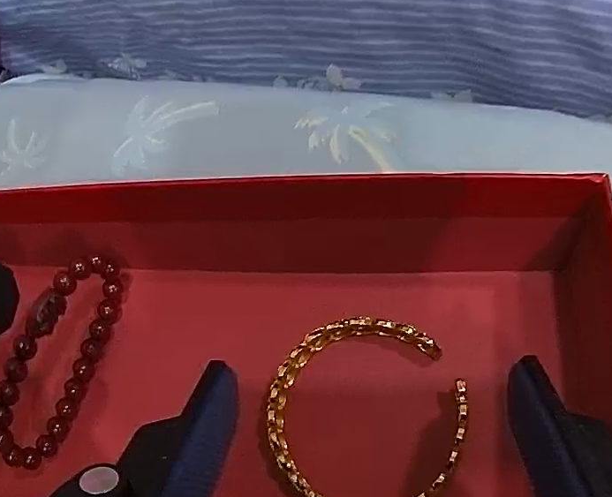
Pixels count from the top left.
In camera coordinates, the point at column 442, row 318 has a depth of 158 mm.
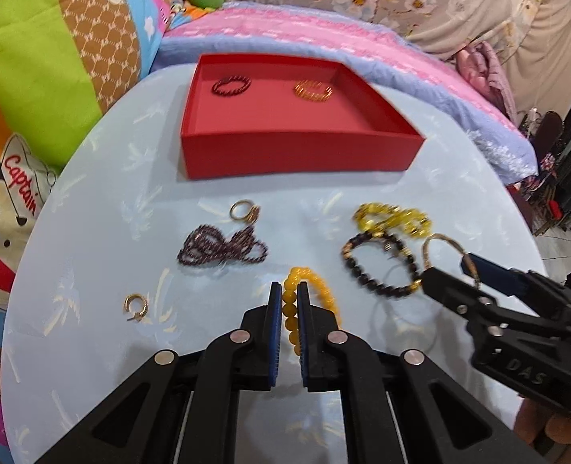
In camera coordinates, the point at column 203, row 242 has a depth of 172 mm.
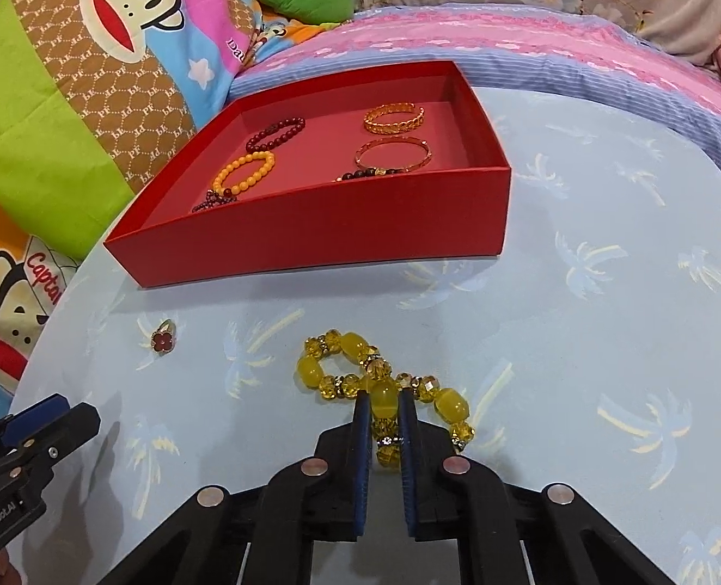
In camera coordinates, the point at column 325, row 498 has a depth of 68 mm.
